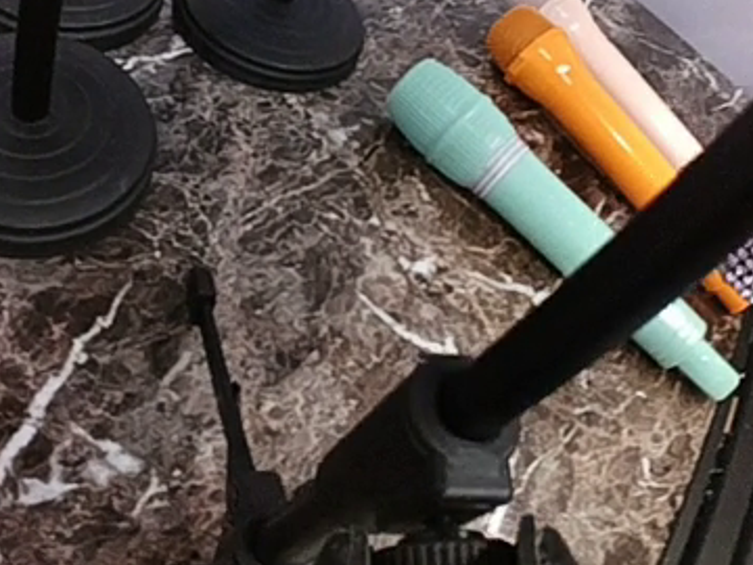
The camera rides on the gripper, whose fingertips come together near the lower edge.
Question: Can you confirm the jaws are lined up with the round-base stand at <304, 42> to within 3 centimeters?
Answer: no

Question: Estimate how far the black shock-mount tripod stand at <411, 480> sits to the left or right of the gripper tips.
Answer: 0.5 centimeters left

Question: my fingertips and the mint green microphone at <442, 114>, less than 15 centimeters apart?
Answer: no

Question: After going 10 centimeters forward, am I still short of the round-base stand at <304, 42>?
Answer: yes

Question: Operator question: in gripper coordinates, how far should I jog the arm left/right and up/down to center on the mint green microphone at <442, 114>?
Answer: 0.3 centimeters right, then 2.4 centimeters down

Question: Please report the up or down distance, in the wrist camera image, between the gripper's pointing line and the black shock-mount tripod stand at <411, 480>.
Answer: 1.2 centimeters up

